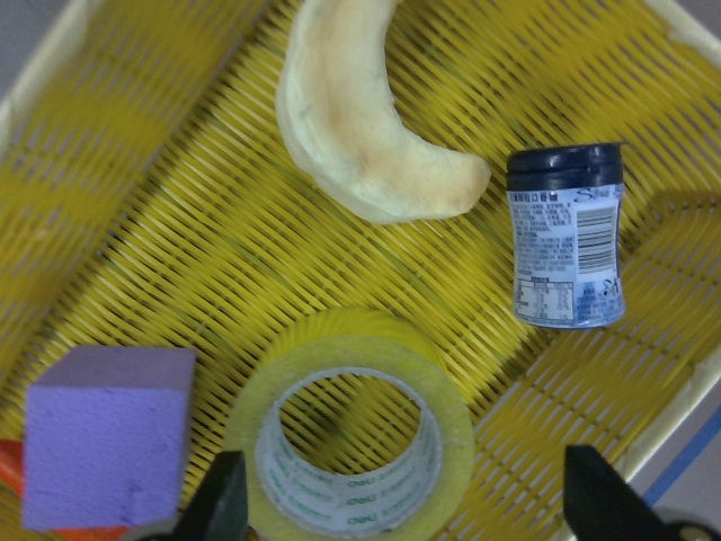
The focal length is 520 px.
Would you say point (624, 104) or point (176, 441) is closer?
point (176, 441)

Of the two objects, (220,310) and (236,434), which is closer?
(236,434)

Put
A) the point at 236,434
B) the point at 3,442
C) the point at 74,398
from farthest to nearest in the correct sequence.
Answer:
the point at 3,442 → the point at 236,434 → the point at 74,398

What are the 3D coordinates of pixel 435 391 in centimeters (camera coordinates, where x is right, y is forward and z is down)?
(3.1, 22.3, 5.1)

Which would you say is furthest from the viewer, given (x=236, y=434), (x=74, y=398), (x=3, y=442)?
(x=3, y=442)

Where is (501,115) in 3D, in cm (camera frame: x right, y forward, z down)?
(6.7, 25.1, -7.5)

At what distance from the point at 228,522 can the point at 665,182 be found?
245mm

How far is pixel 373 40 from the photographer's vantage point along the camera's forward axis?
213mm

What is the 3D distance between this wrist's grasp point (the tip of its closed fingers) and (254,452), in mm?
91

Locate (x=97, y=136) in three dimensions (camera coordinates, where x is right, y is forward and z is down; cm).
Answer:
(-11.1, 21.8, -5.7)

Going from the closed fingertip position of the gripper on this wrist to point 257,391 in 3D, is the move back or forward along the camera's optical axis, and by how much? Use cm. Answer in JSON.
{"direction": "forward", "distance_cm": 6.1}

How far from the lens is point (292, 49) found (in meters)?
0.208

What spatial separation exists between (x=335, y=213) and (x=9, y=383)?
184 millimetres

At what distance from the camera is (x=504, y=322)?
0.273 metres

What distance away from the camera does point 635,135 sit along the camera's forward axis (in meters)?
0.247

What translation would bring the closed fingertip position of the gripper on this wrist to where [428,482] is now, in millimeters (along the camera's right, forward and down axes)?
(18, 74, 37)

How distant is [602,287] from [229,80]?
19.2 centimetres

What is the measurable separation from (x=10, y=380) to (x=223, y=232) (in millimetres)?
130

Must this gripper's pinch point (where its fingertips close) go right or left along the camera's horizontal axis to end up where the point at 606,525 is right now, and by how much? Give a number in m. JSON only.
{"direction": "right", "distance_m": 0.044}

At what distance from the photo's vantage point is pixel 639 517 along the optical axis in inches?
4.34

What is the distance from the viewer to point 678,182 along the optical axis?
250 millimetres

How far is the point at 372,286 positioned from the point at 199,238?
89 mm

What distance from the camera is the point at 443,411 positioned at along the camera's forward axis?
0.225 m

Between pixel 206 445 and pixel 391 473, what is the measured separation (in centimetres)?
9.8

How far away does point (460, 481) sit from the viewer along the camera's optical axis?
231mm

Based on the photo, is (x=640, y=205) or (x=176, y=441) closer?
(x=176, y=441)

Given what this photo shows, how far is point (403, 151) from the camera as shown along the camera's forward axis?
8.73 inches
